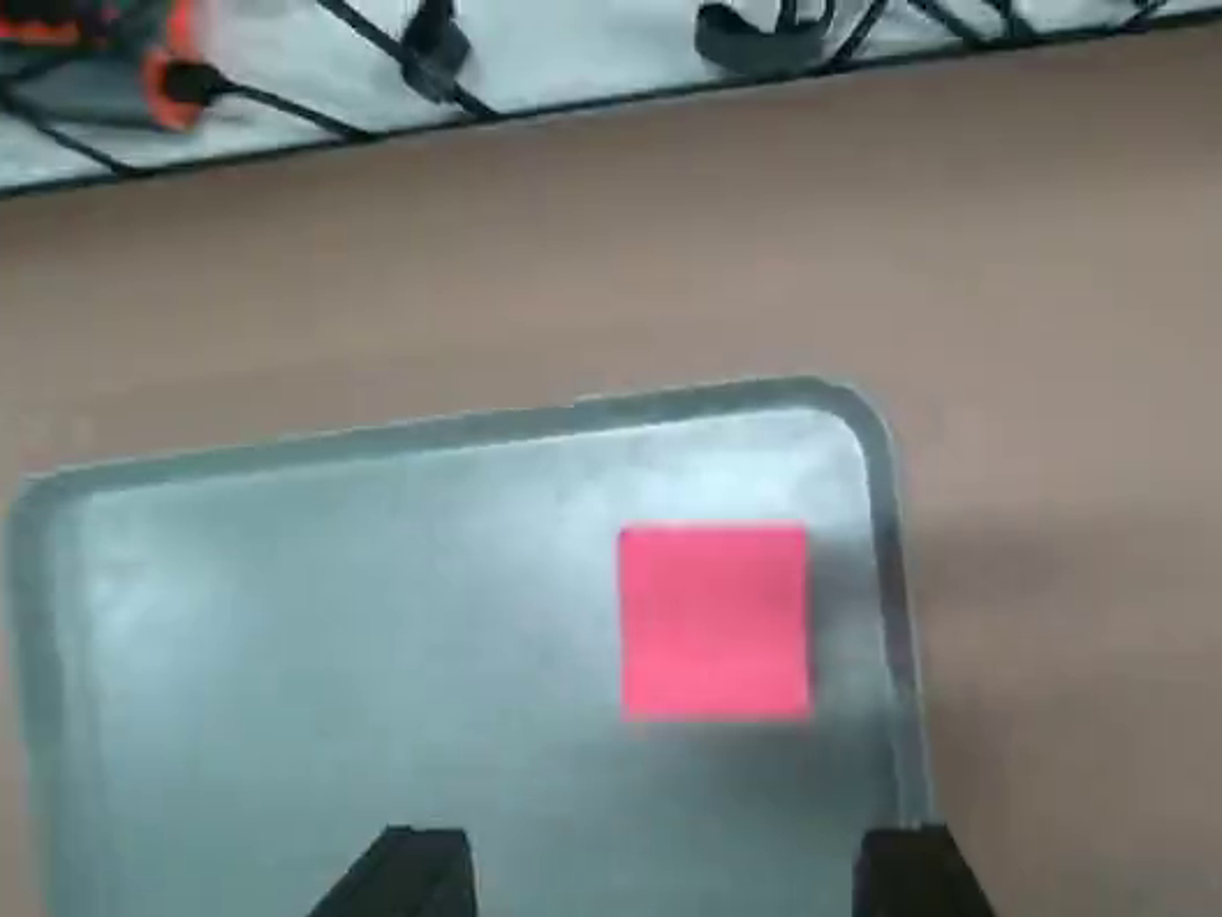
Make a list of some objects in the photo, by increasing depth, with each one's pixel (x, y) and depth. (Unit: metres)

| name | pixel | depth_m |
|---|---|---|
| pink sticky note | [713, 617] | 0.277 |
| black cable | [186, 82] | 0.342 |

